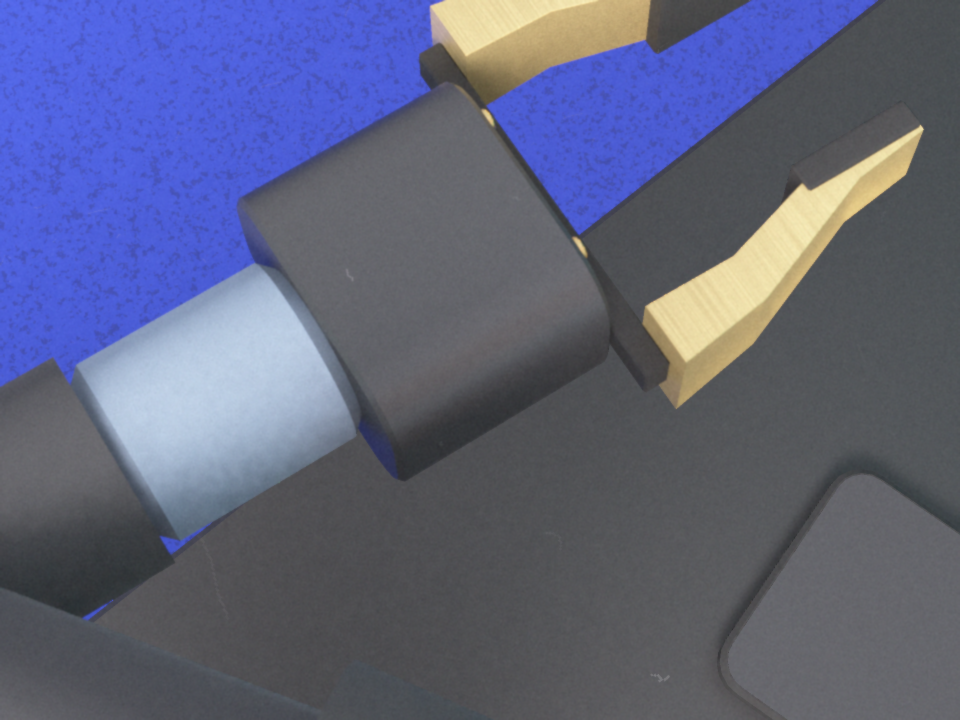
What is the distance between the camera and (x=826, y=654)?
22.55 inches

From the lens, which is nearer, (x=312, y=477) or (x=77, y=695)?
(x=77, y=695)

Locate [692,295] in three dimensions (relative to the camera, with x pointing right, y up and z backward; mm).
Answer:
(42, 13, -405)

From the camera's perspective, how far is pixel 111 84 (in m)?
1.420

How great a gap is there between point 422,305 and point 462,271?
0.011 m

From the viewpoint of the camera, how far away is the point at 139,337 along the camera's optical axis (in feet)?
1.318

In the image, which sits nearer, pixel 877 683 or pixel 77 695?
pixel 77 695

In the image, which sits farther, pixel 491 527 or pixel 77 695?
pixel 491 527

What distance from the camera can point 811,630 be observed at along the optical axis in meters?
0.574

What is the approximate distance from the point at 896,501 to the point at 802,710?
0.219 ft

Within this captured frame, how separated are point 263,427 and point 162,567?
3.5 cm

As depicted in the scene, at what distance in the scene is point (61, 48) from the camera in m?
1.426

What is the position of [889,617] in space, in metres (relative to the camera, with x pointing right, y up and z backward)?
(0.116, -0.073, -0.577)

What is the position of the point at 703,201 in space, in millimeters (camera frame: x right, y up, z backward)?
(68, 48, -616)

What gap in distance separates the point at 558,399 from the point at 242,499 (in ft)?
0.671

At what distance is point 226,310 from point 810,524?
0.789ft

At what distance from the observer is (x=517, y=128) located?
142.7cm

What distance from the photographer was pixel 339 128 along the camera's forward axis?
4.659ft

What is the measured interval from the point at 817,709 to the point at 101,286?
2.941ft

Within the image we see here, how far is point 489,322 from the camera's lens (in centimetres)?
39.5

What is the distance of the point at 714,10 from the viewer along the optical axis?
450mm
